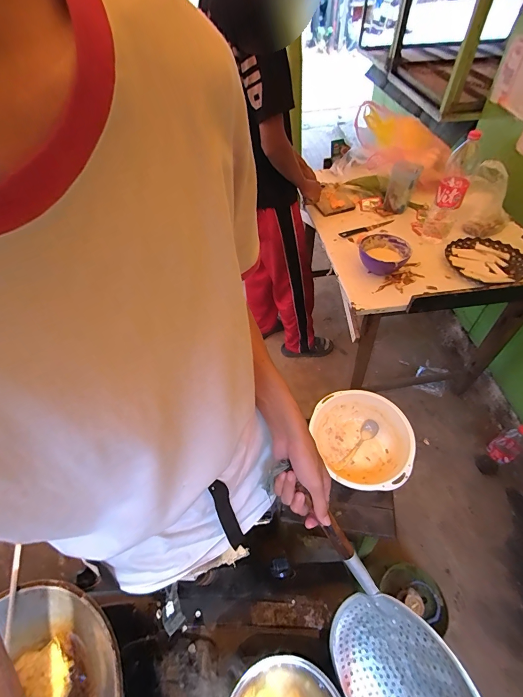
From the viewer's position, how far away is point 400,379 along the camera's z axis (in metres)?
1.654

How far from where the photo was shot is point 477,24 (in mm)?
1207

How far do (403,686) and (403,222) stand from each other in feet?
4.056

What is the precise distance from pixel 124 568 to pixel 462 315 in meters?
1.773

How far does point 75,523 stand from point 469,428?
163.2 cm

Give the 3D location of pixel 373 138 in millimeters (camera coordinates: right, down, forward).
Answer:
(463, -873, 1335)

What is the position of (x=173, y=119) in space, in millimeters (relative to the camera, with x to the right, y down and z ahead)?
(-55, -142, 200)

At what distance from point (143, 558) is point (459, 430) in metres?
1.497

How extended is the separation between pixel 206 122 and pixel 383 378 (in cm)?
160.1

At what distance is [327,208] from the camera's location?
1.257m

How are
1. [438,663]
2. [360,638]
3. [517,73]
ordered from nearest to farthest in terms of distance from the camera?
[438,663] → [360,638] → [517,73]

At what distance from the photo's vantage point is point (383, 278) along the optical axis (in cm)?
98.9

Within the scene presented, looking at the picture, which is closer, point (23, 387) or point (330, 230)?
point (23, 387)

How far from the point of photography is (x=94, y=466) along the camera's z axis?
25.8 cm

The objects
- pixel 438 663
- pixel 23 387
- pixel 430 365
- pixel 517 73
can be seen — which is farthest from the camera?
pixel 430 365

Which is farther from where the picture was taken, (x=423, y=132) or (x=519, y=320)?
(x=423, y=132)

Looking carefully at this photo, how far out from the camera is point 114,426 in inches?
9.57

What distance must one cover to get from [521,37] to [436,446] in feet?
5.152

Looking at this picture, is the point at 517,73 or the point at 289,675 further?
the point at 517,73

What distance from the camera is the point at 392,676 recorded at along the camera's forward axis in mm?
475

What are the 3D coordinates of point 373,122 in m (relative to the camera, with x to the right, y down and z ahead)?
(0.492, -0.989, 1.413)

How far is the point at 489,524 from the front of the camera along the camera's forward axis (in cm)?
122.8

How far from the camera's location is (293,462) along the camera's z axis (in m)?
0.439
